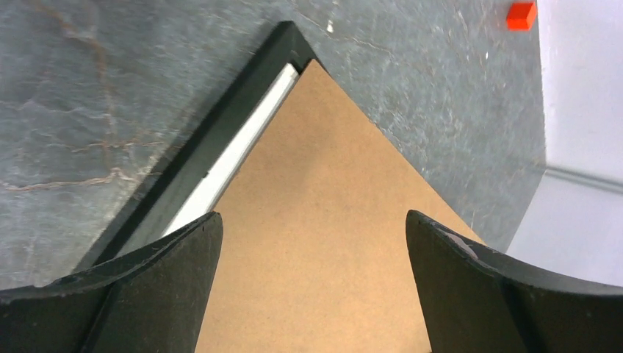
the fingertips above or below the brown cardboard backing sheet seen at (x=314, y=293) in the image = Above.
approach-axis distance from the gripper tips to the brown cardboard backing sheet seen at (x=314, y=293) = 15 mm.
